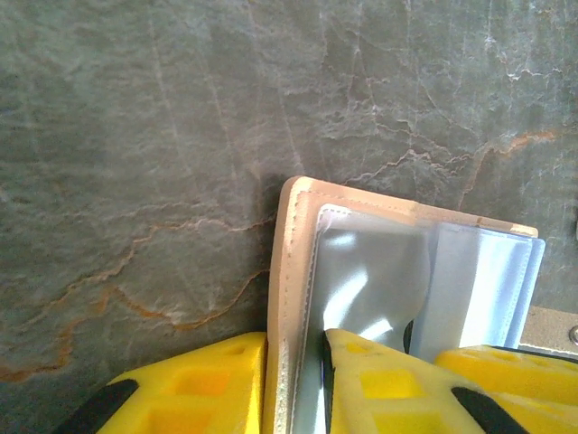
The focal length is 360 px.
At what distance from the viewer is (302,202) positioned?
88 mm

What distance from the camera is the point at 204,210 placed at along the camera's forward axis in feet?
0.259

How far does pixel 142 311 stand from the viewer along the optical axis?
0.243 ft

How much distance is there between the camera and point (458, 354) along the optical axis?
4.73 inches

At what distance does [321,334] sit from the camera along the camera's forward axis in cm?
9.8

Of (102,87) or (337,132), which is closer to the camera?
(102,87)

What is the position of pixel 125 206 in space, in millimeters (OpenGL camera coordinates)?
(-31, 2, -69)

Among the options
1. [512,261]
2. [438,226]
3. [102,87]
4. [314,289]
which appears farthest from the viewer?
[512,261]

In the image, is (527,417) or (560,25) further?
(560,25)

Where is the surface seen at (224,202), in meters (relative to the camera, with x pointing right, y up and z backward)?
(-0.014, 0.004, -0.081)

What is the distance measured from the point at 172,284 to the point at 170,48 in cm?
4.8

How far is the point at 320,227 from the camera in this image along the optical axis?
0.094 meters

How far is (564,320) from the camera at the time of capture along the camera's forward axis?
256 mm

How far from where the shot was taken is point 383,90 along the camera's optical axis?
4.19 inches

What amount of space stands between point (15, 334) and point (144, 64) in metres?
0.054

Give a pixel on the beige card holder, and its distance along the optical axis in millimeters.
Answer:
(296, 237), 89 millimeters

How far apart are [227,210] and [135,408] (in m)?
0.042

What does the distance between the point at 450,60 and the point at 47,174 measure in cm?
12.7
